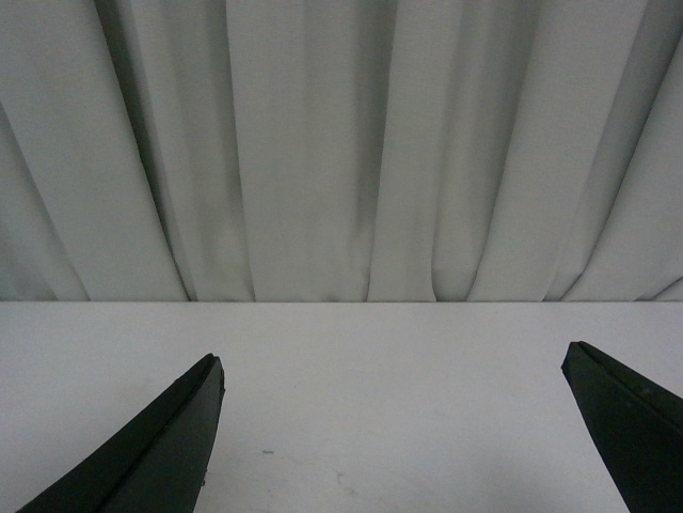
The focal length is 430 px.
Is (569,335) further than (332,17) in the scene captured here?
Yes

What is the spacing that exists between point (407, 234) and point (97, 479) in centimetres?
43.3

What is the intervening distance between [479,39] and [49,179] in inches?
17.46

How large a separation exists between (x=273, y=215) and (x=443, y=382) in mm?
254

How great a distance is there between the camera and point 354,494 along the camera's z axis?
1.114 ft

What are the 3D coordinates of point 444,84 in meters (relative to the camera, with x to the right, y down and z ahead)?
(0.092, -0.158, 0.380)

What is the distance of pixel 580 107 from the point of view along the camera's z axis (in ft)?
1.262

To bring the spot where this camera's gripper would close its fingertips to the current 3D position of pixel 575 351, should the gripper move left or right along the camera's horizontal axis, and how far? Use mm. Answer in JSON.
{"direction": "right", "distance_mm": 45}

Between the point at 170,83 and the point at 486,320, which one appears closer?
the point at 170,83

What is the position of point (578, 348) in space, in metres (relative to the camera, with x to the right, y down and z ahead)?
(0.053, 0.019, 0.094)

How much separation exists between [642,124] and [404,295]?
309mm

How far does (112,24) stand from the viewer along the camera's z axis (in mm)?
374

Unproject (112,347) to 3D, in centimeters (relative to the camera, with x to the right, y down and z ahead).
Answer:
(-26.7, 10.0, 49.1)

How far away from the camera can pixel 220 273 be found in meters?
0.534

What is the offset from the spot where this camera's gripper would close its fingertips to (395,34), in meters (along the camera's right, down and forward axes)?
(0.037, -0.212, 0.253)

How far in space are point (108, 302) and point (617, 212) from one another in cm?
62.9

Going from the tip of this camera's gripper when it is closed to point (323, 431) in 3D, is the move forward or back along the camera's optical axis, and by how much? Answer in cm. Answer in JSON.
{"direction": "forward", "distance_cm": 29.2}

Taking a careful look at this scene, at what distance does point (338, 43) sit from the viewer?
0.367 meters

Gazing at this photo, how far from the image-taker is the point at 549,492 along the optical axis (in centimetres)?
34.2

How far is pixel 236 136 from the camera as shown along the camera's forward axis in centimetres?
40.8

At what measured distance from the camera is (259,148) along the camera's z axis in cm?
41.5

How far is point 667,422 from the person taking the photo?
0.069 meters

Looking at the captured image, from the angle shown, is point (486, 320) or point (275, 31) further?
point (486, 320)

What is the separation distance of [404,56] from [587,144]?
0.197m

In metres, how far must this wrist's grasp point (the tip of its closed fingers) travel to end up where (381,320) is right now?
0.438
